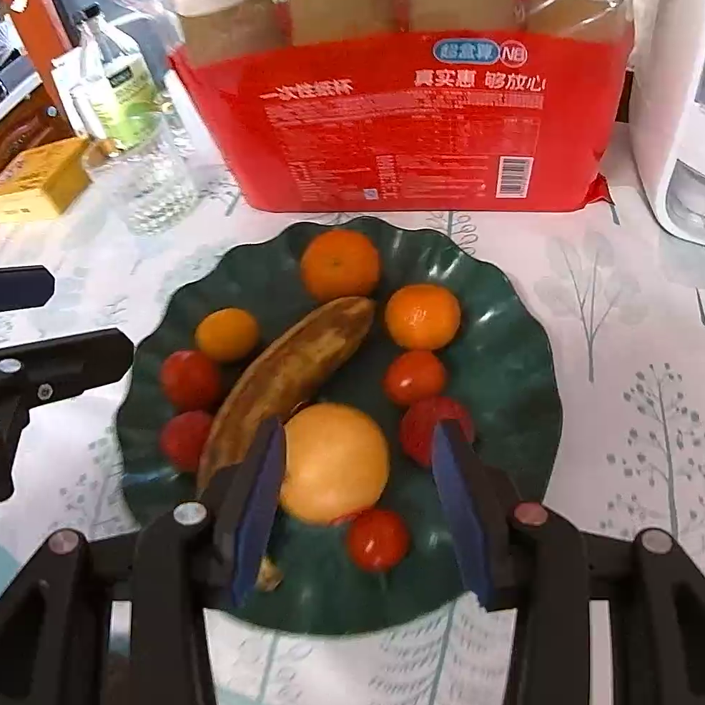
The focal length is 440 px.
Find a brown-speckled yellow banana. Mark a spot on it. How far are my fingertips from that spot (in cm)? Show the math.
Where the fingertips would meet: pixel (362, 436), depth ≈ 12.9 cm
Brown-speckled yellow banana: pixel (286, 368), depth ≈ 20.7 cm
Ahead = object depth - fingertip depth = 20.7 - 12.9 = 7.8 cm
Right of the fingertips ≈ -3.6 cm
Down from the fingertips ≈ -1.1 cm
Straight-line distance = √(ahead² + right² + down²) = √(7.8² + (-3.6)² + (-1.1)²) = 8.7 cm
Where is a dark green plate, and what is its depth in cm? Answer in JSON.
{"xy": [508, 338], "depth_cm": 22.4}
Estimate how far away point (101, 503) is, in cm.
21.9
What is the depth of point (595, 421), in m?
0.207
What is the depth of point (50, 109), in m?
1.119
